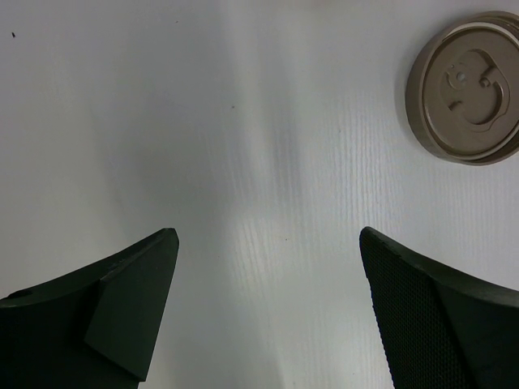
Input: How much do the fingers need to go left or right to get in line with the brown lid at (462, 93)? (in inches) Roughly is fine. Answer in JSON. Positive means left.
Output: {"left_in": -6}
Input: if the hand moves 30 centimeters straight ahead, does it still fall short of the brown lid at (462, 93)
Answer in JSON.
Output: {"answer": false}
